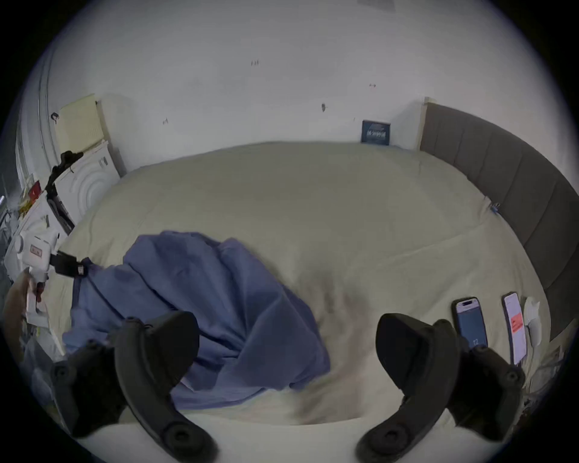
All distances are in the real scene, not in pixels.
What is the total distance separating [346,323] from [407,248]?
0.581ft

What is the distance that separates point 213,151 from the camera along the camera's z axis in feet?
2.77

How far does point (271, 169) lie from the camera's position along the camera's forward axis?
52.7 cm

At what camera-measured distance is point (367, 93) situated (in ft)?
2.12

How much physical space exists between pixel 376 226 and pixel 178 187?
2.006 feet

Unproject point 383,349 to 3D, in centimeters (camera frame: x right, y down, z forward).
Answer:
(5.9, 7.5, 8.1)

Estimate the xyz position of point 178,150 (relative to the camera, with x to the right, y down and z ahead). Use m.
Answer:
(-0.739, -0.539, 0.898)

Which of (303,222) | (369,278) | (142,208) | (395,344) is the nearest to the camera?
(395,344)

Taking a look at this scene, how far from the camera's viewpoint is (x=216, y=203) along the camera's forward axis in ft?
1.30

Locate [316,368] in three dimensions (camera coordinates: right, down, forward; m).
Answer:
(0.030, 0.150, 0.149)

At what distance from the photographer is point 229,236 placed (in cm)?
31.0

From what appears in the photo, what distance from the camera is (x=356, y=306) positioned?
20.4cm

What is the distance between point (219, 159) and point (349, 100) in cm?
72.5

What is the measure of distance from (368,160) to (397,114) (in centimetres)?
53.5

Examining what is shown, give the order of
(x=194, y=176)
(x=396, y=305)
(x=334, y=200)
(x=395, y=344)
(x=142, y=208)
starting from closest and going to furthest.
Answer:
(x=395, y=344) → (x=396, y=305) → (x=334, y=200) → (x=142, y=208) → (x=194, y=176)

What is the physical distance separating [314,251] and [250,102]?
884 mm

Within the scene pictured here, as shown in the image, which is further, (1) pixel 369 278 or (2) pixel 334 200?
(2) pixel 334 200

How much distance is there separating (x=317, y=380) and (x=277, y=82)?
1061 mm

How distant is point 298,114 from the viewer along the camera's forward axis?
768mm

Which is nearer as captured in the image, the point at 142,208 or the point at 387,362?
the point at 387,362

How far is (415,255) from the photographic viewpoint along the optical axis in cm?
24.6

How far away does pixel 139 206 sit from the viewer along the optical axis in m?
0.44

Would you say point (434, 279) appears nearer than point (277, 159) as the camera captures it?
Yes
